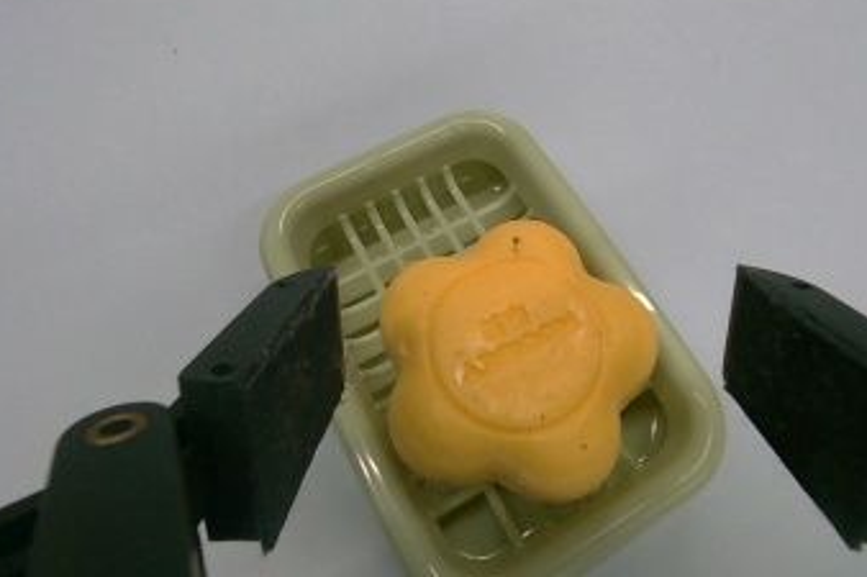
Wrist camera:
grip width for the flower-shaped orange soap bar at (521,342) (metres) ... 0.058
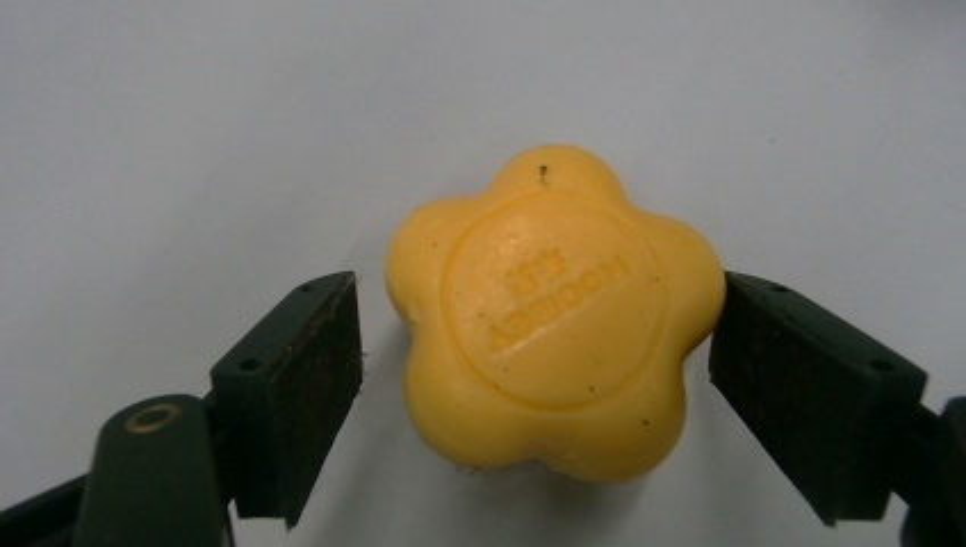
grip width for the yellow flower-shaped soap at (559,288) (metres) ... 0.058
